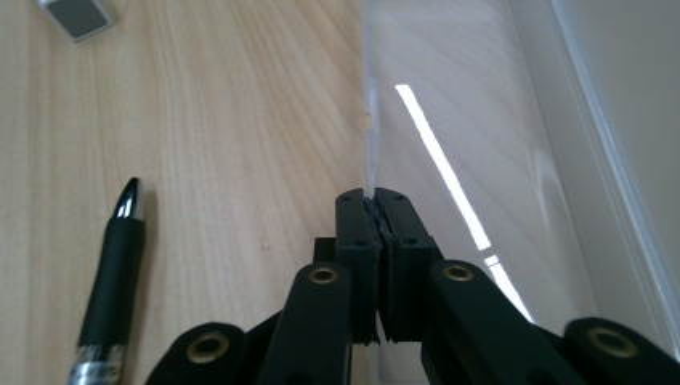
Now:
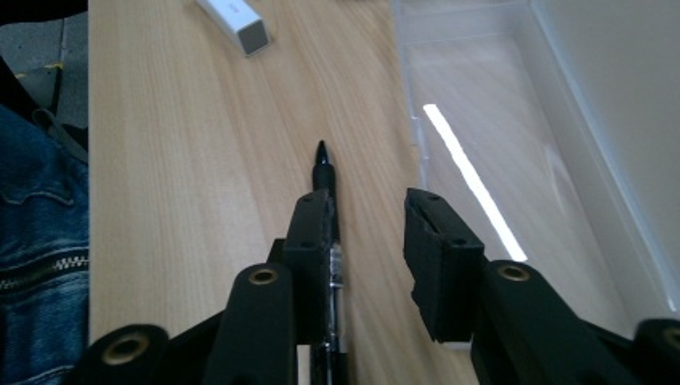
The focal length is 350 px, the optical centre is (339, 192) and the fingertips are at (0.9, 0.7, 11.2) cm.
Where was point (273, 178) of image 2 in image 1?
[64, 228]
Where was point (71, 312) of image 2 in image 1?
out of view
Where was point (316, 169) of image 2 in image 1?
[111, 224]
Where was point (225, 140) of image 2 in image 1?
[12, 164]
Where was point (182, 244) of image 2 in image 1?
out of view
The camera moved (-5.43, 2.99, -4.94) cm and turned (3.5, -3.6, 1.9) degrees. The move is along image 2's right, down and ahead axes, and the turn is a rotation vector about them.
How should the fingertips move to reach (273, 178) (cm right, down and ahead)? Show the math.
Same point in image 1: (64, 228)
Lens distortion: small
Without the rotation = (64, 228) rotated by (-3.5, 3.6, -1.9) degrees = (97, 256)
Disparity in x = 97 - 273 = -176 px
Pixels from centre = 97 - 339 = -242 px
Depth = (focal length × move right - pixels from centre × move ahead) / disparity = (350 × (-5.43) - (-242) × (-4.94)) / (-176) = (-1900.5 - 1195.48) / (-176) = -3095.98 / (-176) = 17.6 cm
Right of the camera = (x - centre x) × depth / focal length = (273 - 339) × 17.6 / 350 = -3.3 cm
Down from the camera = (y - centre y) × depth / focal length = (178 - 192) × 17.6 / 350 = -0.7 cm
From the fingertips = (right, down, depth) - fingertips = (-3.3, -0.7, 17.6) - (0.9, 0.7, 11.2) = (-4.2, -1.4, 6.4) cm
Would the fingertips close on that exact spot? no
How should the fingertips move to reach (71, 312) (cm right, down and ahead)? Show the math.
Same point in image 1: out of view, so can't triangulate
Depth ≈ 17.3 cm
Right of the camera ≈ -13.4 cm
Down from the camera ≈ 6.0 cm
From the fingertips = (right, down, depth) - fingertips = (-13.4, 6.0, 17.3) - (0.9, 0.7, 11.2) = (-14.3, 5.3, 6.1) cm
Would the fingertips close on that exact spot? no
